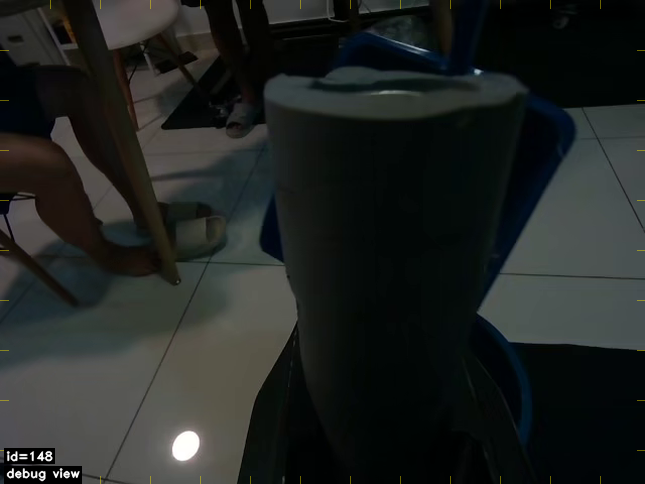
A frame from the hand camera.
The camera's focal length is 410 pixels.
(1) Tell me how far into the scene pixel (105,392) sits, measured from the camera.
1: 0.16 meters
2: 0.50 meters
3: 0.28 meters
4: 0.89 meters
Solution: 4
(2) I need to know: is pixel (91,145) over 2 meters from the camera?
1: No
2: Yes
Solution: 1
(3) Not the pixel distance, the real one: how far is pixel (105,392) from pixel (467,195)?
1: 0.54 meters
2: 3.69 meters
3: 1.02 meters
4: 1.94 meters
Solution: 3
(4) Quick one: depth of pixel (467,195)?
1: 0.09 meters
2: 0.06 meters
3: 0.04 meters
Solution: 2
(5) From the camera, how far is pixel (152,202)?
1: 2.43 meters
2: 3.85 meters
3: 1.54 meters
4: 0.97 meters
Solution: 4
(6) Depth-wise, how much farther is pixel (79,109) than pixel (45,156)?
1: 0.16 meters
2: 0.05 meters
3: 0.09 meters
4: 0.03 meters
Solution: 1
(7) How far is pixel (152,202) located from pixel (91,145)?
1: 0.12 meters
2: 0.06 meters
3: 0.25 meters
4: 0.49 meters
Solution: 3
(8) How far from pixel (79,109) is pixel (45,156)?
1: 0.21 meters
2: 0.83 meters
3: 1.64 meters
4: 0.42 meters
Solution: 1
